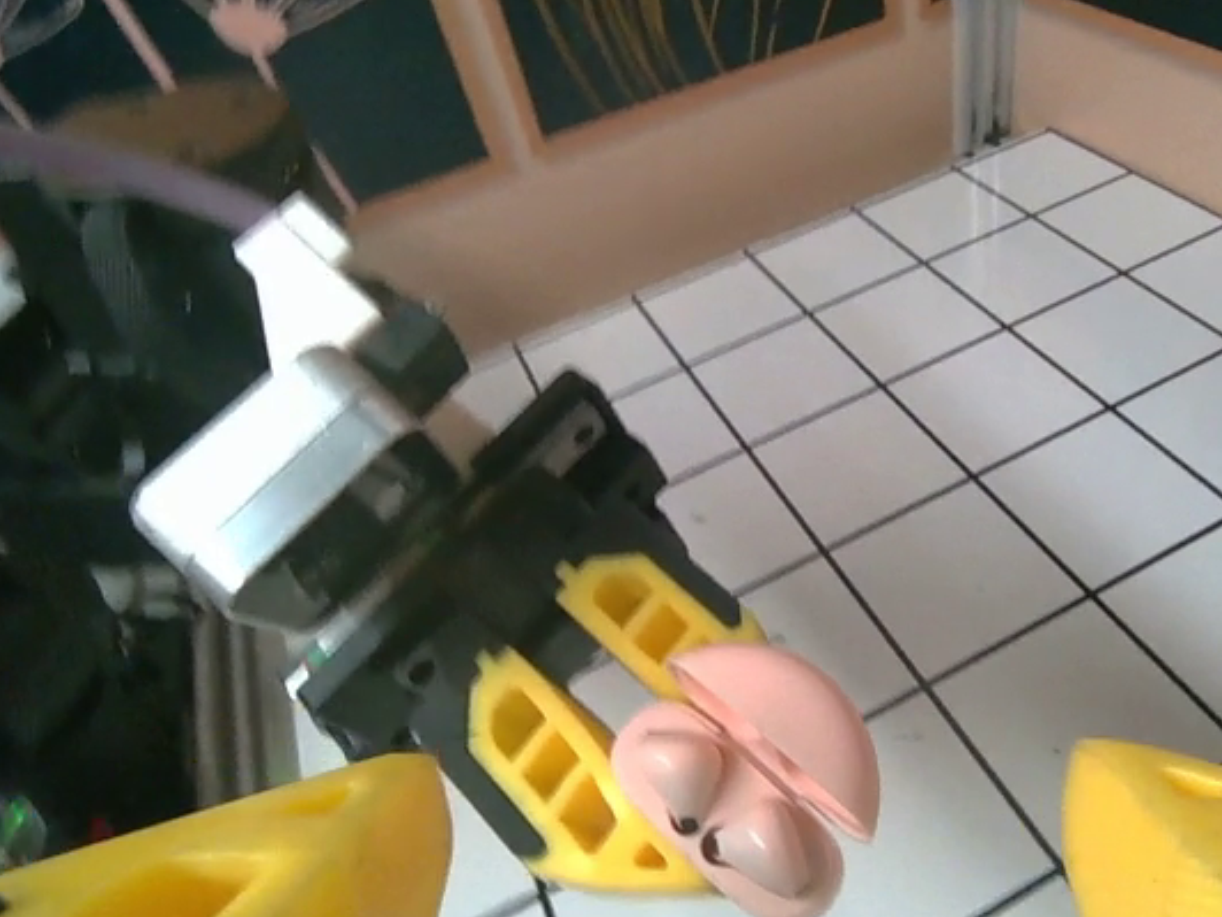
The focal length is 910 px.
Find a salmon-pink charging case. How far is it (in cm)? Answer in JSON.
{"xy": [738, 771], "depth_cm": 16.6}
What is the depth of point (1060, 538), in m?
0.489
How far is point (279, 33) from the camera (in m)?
0.581
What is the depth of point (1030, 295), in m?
0.639
